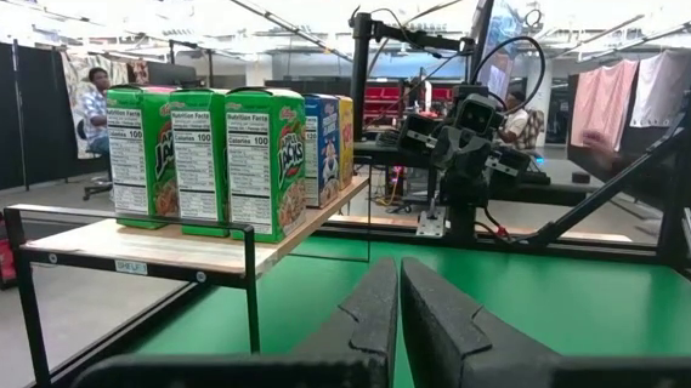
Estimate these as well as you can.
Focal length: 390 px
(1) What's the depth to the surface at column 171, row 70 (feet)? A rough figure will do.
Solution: 14 feet
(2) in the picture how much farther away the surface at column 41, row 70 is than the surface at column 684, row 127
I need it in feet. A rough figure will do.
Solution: 13 feet
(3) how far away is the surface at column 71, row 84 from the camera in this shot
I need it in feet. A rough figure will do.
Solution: 16 feet
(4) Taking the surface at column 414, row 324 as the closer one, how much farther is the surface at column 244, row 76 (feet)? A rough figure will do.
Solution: 16 feet
